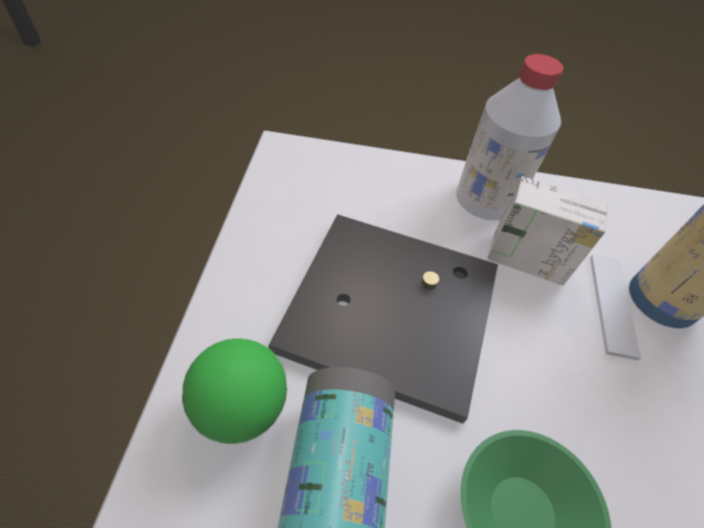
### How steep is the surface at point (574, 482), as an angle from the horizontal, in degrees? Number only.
42

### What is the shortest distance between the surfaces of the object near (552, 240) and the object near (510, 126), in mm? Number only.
17

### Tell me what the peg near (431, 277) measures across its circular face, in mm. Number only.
13

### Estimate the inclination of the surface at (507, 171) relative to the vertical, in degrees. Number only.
0

